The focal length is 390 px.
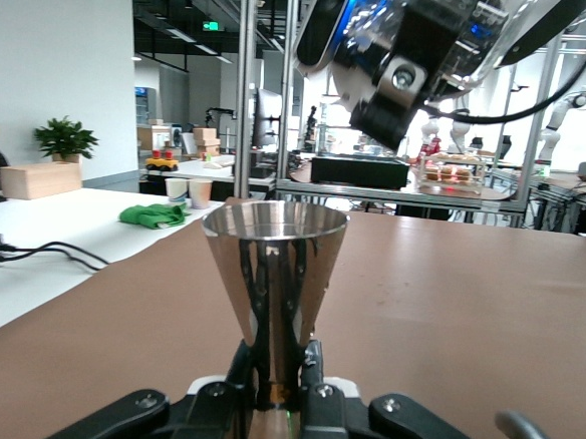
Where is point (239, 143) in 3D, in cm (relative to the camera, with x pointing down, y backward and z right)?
(-24.7, -128.5, -17.5)

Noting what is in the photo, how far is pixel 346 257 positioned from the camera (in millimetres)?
840

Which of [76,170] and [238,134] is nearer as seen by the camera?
[238,134]

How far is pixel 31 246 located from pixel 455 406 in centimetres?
82.0

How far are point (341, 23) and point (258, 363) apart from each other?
8.07 inches

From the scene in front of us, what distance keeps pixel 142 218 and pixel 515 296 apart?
2.818 feet

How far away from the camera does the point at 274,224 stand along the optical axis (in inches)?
5.75

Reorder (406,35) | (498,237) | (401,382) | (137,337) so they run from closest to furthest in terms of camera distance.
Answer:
(406,35) → (401,382) → (137,337) → (498,237)

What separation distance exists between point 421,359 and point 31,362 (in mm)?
446

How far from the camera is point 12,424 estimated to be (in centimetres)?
33.6

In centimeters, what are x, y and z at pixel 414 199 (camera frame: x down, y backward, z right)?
(-9.3, -185.1, 58.5)

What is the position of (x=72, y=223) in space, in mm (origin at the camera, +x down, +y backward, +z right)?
(9, -985, -552)

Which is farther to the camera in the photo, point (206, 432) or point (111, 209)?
point (111, 209)

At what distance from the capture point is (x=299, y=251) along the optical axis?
0.351ft

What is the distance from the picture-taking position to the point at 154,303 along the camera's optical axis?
22.54 inches

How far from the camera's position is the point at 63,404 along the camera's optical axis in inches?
14.25

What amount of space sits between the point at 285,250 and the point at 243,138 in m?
1.214

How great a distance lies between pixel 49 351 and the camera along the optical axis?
441 mm

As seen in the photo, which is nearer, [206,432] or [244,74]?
[206,432]

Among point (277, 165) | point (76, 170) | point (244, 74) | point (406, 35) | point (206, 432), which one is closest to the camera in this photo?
point (206, 432)

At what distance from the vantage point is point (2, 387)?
380 millimetres

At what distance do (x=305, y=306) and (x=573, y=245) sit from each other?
123.2cm

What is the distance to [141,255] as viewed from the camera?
772 mm
